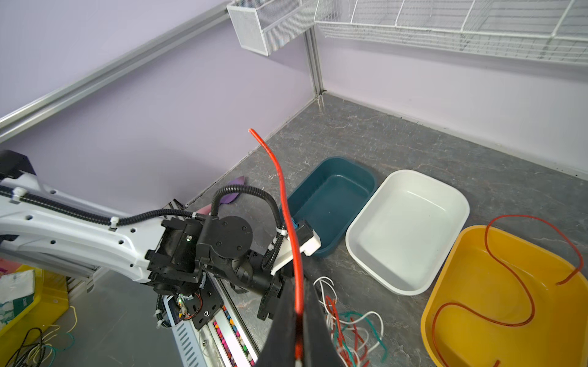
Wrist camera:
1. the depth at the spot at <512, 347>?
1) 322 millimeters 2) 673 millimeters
1
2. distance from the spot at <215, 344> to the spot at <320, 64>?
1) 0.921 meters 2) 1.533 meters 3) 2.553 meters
1
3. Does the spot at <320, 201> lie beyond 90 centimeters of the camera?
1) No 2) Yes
1
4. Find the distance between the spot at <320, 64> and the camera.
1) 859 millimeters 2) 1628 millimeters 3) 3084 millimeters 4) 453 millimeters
1
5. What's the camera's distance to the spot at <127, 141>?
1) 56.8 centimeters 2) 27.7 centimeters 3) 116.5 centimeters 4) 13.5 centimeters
1
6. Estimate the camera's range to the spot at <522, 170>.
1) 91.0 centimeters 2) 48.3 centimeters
2
